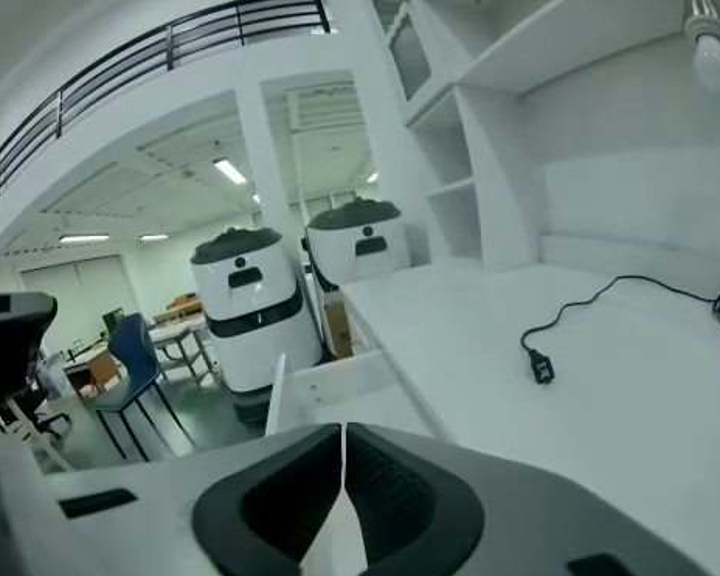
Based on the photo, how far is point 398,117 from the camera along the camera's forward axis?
4.013 feet

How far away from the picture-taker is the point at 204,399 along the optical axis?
1466mm

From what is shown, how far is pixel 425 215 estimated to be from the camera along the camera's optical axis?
0.811 meters

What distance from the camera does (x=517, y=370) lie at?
0.225 m

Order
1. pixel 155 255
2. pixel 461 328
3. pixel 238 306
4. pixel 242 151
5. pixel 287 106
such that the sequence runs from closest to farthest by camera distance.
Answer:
pixel 461 328 < pixel 238 306 < pixel 287 106 < pixel 242 151 < pixel 155 255

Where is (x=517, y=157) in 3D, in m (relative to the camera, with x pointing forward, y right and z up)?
(0.531, 0.421, 0.352)

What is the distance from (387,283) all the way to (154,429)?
6.336 feet

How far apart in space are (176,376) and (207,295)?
1.670m

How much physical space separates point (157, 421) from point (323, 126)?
3.637 meters

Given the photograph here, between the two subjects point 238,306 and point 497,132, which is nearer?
point 497,132

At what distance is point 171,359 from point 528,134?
2.893m

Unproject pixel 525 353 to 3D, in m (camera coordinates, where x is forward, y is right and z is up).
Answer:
(0.248, 0.202, -0.075)

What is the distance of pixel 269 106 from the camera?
2.132 m

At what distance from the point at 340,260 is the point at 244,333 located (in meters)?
0.604

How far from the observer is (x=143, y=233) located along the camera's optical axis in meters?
3.357

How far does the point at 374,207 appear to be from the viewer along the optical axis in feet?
3.834

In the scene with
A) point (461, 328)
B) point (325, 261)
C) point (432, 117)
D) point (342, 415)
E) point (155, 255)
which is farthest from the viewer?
point (155, 255)

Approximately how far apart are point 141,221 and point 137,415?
379.2 centimetres

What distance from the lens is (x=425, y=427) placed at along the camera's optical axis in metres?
0.316

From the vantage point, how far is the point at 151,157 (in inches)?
82.97

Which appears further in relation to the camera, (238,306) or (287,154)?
(287,154)

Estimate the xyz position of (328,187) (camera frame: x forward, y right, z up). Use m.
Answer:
(3.733, -0.509, 1.680)
